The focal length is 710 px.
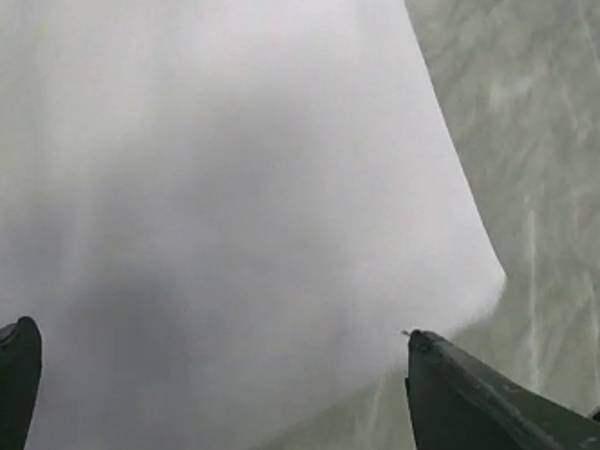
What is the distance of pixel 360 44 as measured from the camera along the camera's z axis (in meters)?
0.218

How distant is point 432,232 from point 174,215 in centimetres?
9.1

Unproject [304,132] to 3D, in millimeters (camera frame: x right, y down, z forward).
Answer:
(1, -26, 207)

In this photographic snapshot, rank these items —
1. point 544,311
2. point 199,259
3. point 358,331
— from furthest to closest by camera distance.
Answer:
point 544,311
point 358,331
point 199,259

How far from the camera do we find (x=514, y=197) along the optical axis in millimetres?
254

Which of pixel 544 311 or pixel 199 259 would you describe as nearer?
pixel 199 259

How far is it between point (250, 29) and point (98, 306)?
0.086 metres

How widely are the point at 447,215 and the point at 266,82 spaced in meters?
0.078

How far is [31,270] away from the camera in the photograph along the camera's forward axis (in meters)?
0.164

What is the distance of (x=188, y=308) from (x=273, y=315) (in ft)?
0.087

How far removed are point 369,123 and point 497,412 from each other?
13.4 cm

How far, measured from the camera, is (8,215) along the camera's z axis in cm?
16.1

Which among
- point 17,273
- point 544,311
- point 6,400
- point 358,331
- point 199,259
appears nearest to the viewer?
point 6,400

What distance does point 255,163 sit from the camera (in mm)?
198

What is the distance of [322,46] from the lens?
21.1 centimetres

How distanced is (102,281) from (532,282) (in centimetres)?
15.8

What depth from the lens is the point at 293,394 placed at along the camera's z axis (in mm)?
204

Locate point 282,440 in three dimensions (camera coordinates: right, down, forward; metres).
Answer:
(-0.005, 0.062, 0.202)

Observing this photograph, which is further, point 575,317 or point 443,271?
point 575,317

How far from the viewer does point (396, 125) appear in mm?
226

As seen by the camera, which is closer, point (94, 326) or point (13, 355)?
point (13, 355)

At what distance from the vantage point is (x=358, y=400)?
0.712ft

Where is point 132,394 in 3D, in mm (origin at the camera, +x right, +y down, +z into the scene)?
(-43, 44, 177)
